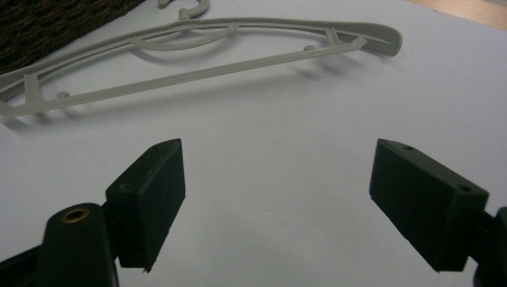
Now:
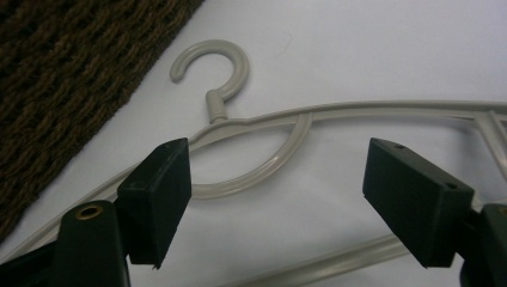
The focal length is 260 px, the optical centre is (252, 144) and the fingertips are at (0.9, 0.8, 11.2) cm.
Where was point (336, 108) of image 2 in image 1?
[253, 21]
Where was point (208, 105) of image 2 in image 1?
[180, 16]
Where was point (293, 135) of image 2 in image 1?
[226, 30]
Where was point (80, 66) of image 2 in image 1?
out of view
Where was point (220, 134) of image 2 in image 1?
[184, 27]
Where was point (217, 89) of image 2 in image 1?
[187, 9]
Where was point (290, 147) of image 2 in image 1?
[223, 35]
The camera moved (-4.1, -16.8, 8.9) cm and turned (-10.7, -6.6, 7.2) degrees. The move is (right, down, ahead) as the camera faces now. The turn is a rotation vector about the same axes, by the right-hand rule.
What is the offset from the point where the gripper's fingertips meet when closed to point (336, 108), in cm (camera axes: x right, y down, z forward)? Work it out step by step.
Same point in image 1: (253, 21)
Lens distortion: small
Corrected for the turn = (253, 21) rotated by (10.7, 6.6, -7.2) degrees = (264, -47)
Disparity in y = -47 − 108 = -155 px
Pixels from centre = -47 − 144 = -191 px
Depth = (focal length × move down − pixels from centre × move ahead) / disparity = (260 × (-16.8) − (-191) × 8.9) / (-155) = (-4368 − (-1699.9)) / (-155) = -2668.1 / (-155) = 17.2 cm
Right of the camera = (x − centre x) × depth / focal length = (336 − 252) × 17.2 / 260 = 5.6 cm
Down from the camera = (y − centre y) × depth / focal length = (108 − 144) × 17.2 / 260 = -2.4 cm
Offset = (right, down, depth) − fingertips = (5.6, -2.4, 17.2) − (0.9, 0.8, 11.2) = (4.7, -3.2, 6.0) cm
Between the fingers? no
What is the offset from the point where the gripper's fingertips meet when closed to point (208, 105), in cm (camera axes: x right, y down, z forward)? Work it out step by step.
Same point in image 1: (180, 16)
Lens distortion: small
Corrected for the turn = (180, 16) rotated by (10.7, 6.6, -7.2) degrees = (185, -36)
Disparity in y = -36 − 105 = -141 px
Pixels from centre = -36 − 144 = -180 px
Depth = (focal length × move down − pixels from centre × move ahead) / disparity = (260 × (-16.8) − (-180) × 8.9) / (-141) = (-4368 − (-1602)) / (-141) = -2766 / (-141) = 19.6 cm
Right of the camera = (x − centre x) × depth / focal length = (208 − 252) × 19.6 / 260 = -3.3 cm
Down from the camera = (y − centre y) × depth / focal length = (105 − 144) × 19.6 / 260 = -2.9 cm
Offset = (right, down, depth) − fingertips = (-3.3, -2.9, 19.6) − (0.9, 0.8, 11.2) = (-4.2, -3.7, 8.4) cm
Between the fingers? no
